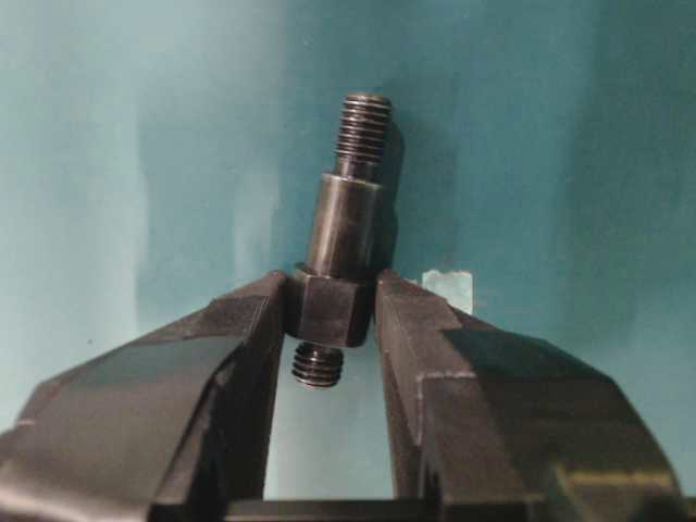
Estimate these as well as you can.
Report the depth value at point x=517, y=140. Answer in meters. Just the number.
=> 0.133
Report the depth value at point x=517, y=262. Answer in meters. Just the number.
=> 0.140
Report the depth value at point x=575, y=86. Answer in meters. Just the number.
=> 0.130
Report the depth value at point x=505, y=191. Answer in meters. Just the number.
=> 0.136
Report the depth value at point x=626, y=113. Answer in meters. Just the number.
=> 0.131
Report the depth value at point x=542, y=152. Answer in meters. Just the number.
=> 0.134
